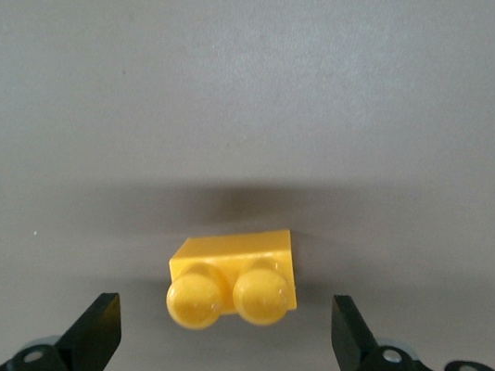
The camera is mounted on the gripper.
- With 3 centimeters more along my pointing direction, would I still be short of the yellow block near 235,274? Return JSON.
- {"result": false}
